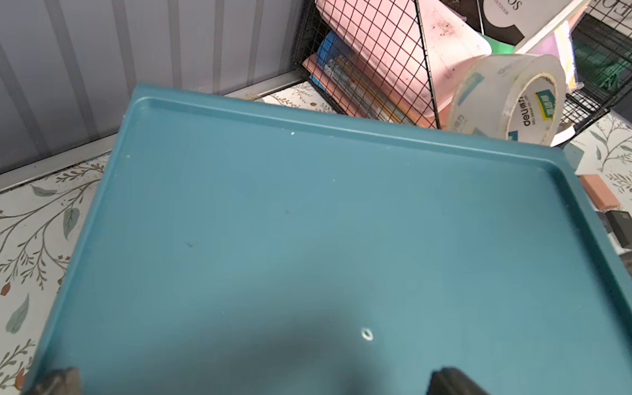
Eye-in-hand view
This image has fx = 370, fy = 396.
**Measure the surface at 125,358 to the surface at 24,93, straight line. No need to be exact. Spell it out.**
thirty-four centimetres

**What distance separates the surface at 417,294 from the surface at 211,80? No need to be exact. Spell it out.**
forty centimetres

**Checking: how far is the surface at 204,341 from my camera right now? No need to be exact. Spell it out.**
ten centimetres

